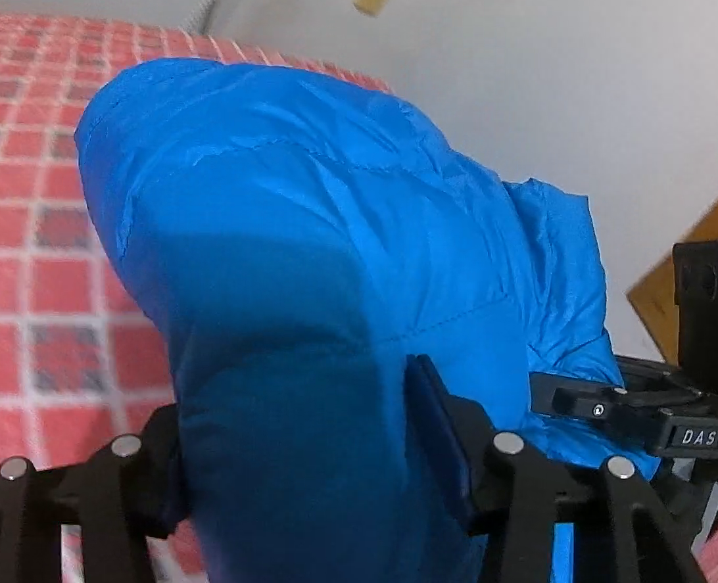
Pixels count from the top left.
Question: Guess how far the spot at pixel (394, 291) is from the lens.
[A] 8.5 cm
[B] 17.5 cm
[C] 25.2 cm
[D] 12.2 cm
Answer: D

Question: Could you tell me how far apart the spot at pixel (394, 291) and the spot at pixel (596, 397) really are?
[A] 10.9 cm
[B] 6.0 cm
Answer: A

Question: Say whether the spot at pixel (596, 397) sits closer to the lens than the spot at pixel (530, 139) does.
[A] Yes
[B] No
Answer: A

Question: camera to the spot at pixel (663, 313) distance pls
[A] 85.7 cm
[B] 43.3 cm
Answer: A

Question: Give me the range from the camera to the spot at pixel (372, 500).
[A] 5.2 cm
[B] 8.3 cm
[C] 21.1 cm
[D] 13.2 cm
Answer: B

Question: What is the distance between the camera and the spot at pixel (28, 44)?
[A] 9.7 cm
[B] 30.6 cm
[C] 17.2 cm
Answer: B

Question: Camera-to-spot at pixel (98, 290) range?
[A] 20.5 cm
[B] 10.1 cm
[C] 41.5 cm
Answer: A

